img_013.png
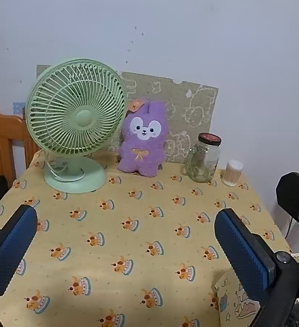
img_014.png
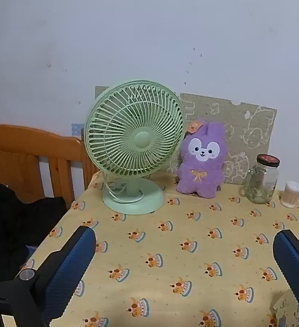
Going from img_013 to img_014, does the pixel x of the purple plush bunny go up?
Yes.
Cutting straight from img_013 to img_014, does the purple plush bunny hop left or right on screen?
Right.
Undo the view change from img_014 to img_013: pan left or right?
Left.
